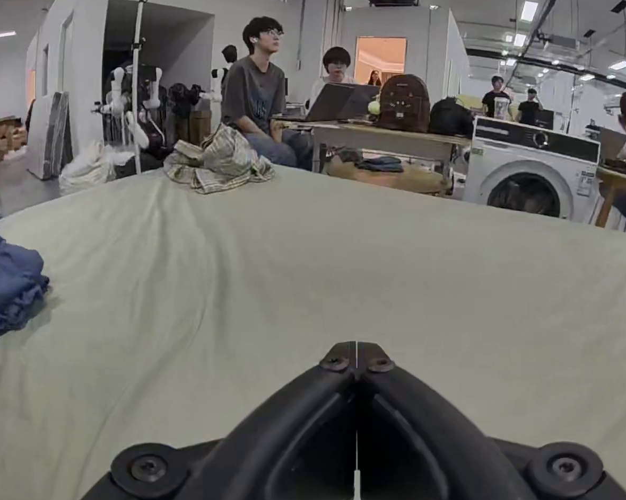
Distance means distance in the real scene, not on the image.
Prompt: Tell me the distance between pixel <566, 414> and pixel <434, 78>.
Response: 6.30 m

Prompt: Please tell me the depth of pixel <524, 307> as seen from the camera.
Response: 0.37 m

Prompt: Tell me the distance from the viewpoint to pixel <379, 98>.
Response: 1.22 m

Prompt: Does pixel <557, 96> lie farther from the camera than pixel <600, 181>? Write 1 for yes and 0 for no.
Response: 1

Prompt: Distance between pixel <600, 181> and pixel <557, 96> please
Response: 6.89 m

